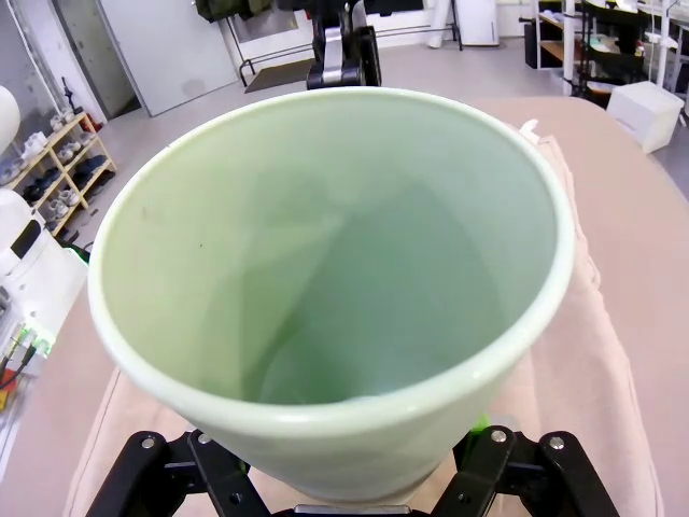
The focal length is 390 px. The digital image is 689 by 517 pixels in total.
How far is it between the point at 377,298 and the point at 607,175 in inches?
11.10

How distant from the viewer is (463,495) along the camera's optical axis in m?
0.07

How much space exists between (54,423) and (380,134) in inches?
12.97

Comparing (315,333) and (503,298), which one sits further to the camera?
(315,333)

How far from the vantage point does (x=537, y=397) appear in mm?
177

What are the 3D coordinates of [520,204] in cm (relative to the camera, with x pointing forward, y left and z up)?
(8.2, -3.9, 1.4)

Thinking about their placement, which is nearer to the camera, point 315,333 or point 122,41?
point 315,333

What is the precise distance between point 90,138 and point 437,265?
132.61 inches

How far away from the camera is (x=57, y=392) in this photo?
26.0 centimetres

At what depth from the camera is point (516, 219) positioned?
84 mm

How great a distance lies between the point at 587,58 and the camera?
1.79m

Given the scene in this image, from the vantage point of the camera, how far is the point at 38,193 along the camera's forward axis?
208.5 cm

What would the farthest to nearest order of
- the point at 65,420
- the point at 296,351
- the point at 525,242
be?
the point at 65,420
the point at 296,351
the point at 525,242

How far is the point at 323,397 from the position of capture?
16.0 cm

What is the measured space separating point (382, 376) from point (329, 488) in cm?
7.9

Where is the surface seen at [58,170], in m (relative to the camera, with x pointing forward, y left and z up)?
(2.247, 2.137, 0.710)

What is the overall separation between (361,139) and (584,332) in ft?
0.55

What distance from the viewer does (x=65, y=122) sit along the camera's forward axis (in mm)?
2332

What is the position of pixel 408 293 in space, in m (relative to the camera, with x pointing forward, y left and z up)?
(0.132, -0.020, -0.009)

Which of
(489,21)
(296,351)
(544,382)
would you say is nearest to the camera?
(296,351)

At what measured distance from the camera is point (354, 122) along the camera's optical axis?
0.11 meters

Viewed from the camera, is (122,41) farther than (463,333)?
Yes

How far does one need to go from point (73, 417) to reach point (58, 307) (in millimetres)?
288
